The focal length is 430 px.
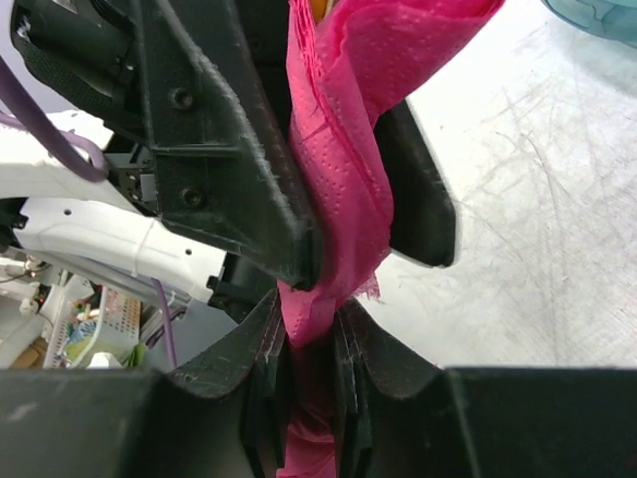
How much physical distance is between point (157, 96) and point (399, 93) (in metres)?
0.06

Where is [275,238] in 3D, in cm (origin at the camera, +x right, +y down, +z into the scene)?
(-0.9, 0.0, 8.9)

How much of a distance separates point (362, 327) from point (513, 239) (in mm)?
346

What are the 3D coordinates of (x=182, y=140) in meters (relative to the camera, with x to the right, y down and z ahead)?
(-0.035, -0.026, 0.110)

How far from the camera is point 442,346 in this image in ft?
1.32

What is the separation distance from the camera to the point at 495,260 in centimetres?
40.4

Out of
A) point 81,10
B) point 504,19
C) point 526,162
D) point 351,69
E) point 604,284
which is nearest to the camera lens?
point 351,69

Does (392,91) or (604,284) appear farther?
(604,284)

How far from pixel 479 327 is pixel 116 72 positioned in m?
0.34

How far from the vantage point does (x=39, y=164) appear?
0.29 m

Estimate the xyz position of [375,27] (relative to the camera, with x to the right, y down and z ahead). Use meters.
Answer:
(0.012, -0.043, 0.087)

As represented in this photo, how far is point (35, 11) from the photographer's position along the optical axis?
175 millimetres

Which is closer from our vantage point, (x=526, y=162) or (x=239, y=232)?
(x=239, y=232)

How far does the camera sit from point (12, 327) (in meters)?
1.82

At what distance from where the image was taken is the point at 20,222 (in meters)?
0.39

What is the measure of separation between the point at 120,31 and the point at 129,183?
114 mm

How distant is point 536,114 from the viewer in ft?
1.48

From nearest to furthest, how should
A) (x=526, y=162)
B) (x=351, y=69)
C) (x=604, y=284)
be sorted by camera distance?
(x=351, y=69) < (x=604, y=284) < (x=526, y=162)

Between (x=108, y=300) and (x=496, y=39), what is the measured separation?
82.6cm

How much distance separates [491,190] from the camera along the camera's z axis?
44.6 centimetres

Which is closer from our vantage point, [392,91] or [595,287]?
[392,91]

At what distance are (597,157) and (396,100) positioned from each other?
370 mm

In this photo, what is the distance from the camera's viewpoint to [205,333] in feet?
2.32
